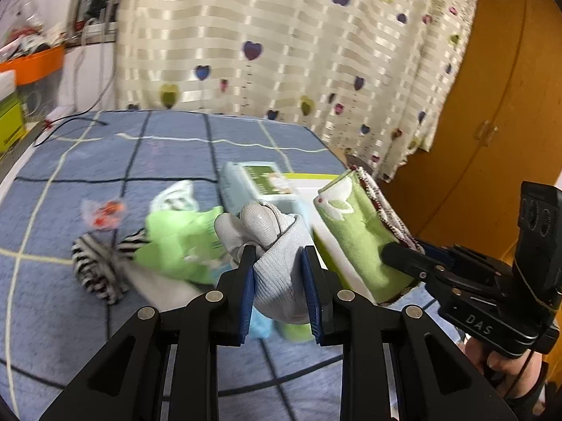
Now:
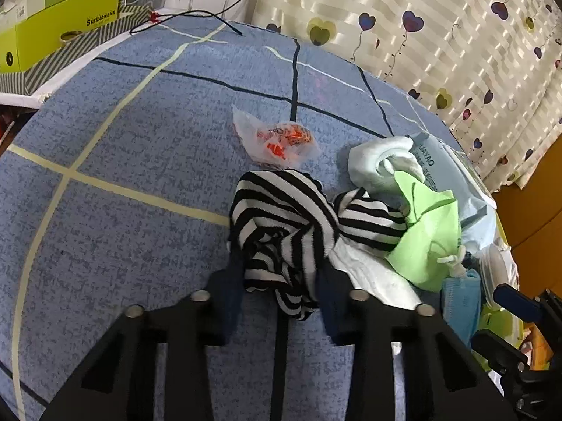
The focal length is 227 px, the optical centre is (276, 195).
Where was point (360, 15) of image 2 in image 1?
[196, 69]
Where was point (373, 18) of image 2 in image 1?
[208, 67]
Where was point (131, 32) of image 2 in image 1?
[34, 145]
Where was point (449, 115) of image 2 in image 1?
[316, 117]
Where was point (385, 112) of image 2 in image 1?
[216, 150]
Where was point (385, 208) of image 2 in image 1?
[140, 237]
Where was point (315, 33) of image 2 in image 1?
[166, 98]
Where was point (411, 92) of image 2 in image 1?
[269, 113]
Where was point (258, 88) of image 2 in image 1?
[105, 177]
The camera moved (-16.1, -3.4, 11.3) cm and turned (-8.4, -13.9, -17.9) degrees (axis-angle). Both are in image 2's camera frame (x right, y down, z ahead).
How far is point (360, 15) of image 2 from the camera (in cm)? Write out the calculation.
In image 1: (196, 69)
Lens distortion: too large to triangulate
Depth ~ 37.0 cm
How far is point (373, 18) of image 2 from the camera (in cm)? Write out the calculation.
In image 1: (208, 67)
Lens distortion: too large to triangulate
Depth ~ 37.1 cm
